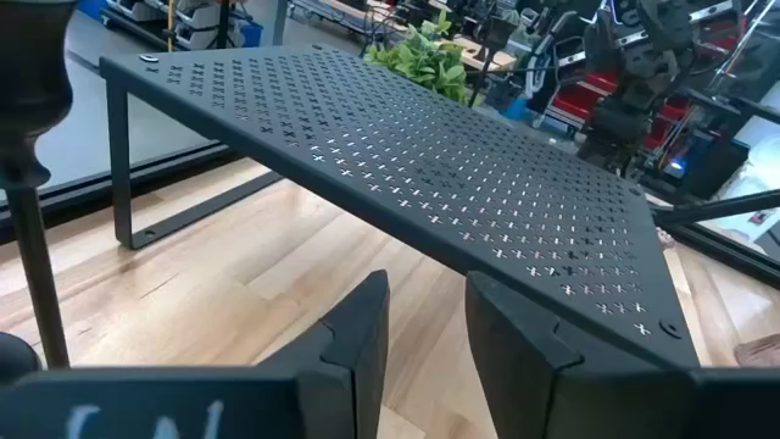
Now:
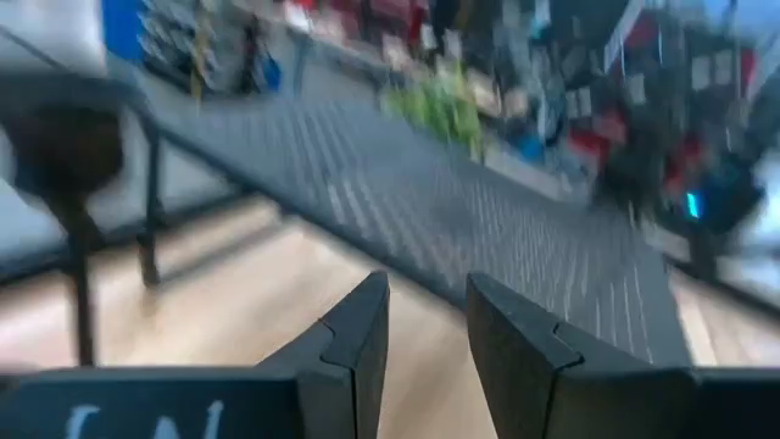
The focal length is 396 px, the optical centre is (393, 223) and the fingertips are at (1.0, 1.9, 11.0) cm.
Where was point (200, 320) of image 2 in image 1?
[181, 280]
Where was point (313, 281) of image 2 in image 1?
[304, 237]
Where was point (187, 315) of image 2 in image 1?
[166, 276]
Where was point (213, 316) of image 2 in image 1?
[195, 276]
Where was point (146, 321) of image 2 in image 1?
[123, 283]
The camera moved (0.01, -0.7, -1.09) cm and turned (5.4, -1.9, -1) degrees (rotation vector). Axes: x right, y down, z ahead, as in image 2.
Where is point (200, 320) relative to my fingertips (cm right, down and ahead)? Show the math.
Same point in image 1: (181, 280)
Lens distortion: small
Corrected for the turn = (181, 280) rotated by (-5.4, 1.9, 1) degrees = (193, 314)
Shift in x = 193 − 200 = -7 px, too small to triangulate
Estimated depth ≈ 28.6 cm
Right of the camera = (x − centre x) × depth ÷ focal length = (200 − 393) × 28.6 ÷ 396 = -13.9 cm
Down from the camera = (y − centre y) × depth ÷ focal length = (320 − 223) × 28.6 ÷ 396 = 7.0 cm
Offset = (right, down, depth) − fingertips = (-13.9, 7.0, 28.6) − (1.0, 1.9, 11.0) = (-14.9, 5.1, 17.6) cm
Between the fingers? no
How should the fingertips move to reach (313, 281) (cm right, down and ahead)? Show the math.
Same point in image 1: (304, 237)
Lens distortion: small
Corrected for the turn = (304, 237) rotated by (-5.4, 1.9, 1) degrees = (317, 273)
Shift in y = 273 − 281 = -8 px, too small to triangulate
Estimated depth ≈ 36.0 cm
Right of the camera = (x − centre x) × depth ÷ focal length = (313 − 393) × 36.0 ÷ 396 = -7.3 cm
Down from the camera = (y − centre y) × depth ÷ focal length = (281 − 223) × 36.0 ÷ 396 = 5.3 cm
Offset = (right, down, depth) − fingertips = (-7.3, 5.3, 36.0) − (1.0, 1.9, 11.0) = (-8.3, 3.4, 25.0) cm
Between the fingers? no
